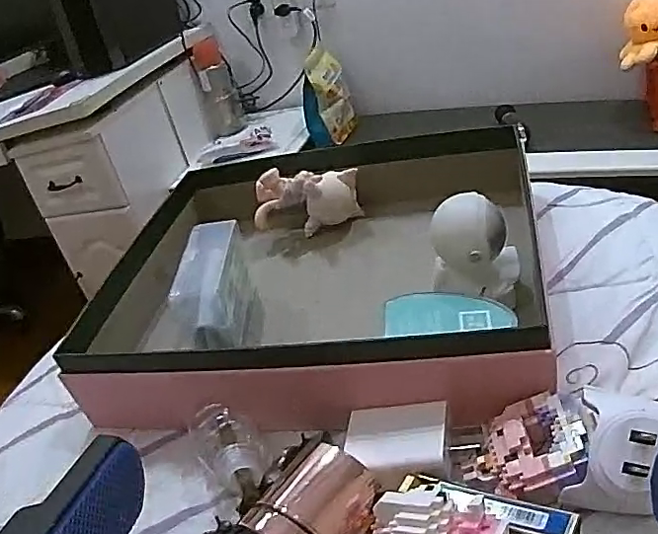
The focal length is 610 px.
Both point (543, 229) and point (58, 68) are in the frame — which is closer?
point (543, 229)

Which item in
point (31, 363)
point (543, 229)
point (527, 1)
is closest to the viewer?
point (543, 229)

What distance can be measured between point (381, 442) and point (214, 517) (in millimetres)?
93

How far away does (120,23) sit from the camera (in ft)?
4.304

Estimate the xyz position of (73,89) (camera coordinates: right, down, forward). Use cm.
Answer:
(-61.7, -42.0, 132.7)

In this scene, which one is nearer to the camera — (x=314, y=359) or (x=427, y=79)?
(x=314, y=359)

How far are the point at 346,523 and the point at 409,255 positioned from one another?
0.743 feet

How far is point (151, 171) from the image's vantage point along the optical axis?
53.82 inches

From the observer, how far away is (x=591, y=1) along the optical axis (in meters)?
1.206

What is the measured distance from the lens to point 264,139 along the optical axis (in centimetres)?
139.8

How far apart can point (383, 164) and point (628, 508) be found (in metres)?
0.325

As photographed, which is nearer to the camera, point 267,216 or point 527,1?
point 267,216

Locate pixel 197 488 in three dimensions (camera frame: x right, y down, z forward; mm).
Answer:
(-72, 116, 304)

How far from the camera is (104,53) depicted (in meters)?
1.315

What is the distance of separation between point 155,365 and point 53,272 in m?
2.112

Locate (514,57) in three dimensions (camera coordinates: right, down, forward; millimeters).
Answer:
(434, -503, 1349)

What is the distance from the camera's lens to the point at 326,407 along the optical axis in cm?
30.6

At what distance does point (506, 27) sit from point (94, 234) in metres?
1.086

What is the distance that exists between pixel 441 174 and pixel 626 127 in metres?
0.923

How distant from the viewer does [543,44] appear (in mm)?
1307

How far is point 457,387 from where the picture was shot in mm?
280

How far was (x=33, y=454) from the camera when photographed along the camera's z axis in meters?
0.349

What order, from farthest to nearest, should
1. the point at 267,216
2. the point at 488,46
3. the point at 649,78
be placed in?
1. the point at 488,46
2. the point at 649,78
3. the point at 267,216
